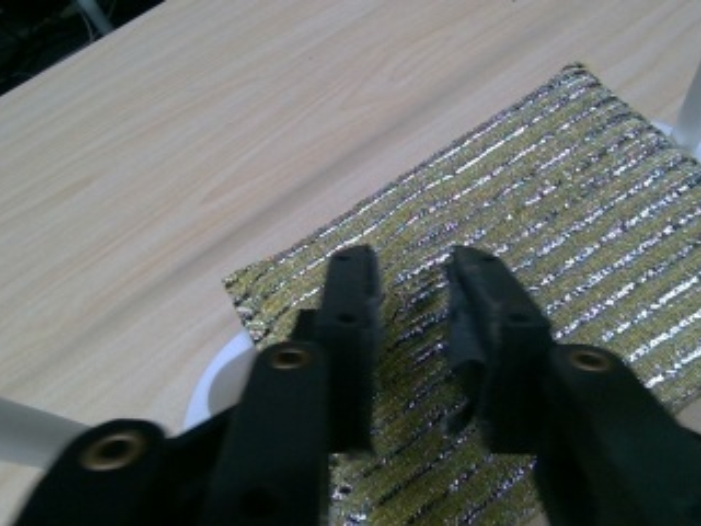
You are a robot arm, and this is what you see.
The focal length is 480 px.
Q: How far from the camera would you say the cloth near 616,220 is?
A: 4.4 inches
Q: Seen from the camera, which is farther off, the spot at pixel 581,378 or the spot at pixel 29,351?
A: the spot at pixel 29,351
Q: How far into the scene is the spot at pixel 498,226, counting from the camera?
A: 4.5 inches
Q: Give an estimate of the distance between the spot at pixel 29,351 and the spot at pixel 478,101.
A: 7.9 inches
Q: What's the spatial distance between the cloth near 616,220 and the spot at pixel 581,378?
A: 2.5 inches
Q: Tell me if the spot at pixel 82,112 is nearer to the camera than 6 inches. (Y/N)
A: N
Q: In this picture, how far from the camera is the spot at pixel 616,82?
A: 7.1 inches
